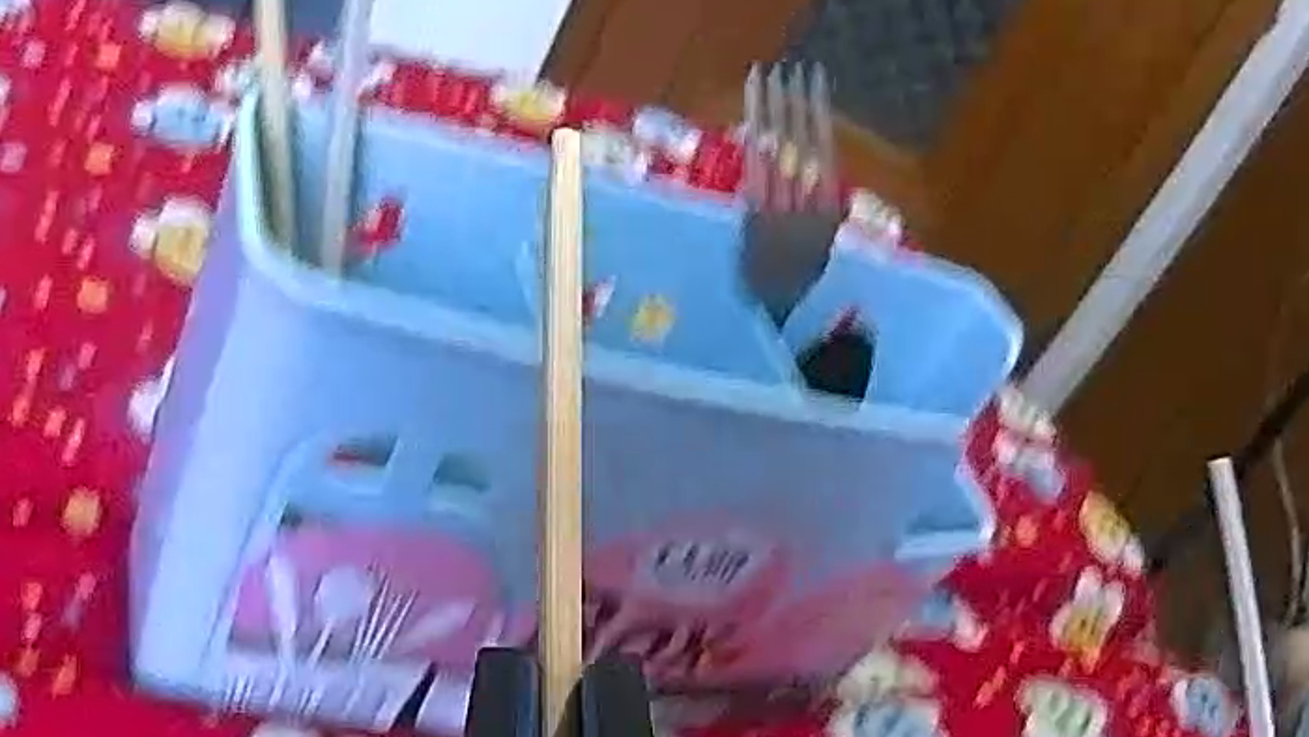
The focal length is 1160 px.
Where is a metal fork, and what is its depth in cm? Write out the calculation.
Position in the image: (786, 103)
Edges: (792, 64), (792, 311)
Span in pixels = 311 - 64 = 247 px
True span: about 5.7 cm
Distance = focal length * true span / span in pixels = 1160 * 5.7 / 247 = 26.8 cm
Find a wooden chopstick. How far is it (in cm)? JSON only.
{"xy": [558, 502], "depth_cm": 13.3}
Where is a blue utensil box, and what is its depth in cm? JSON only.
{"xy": [339, 502], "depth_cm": 19.4}
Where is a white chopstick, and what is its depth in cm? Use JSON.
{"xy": [350, 86], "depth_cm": 20.2}
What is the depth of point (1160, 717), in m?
0.350
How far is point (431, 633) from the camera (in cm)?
22.1
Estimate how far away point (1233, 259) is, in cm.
129.1
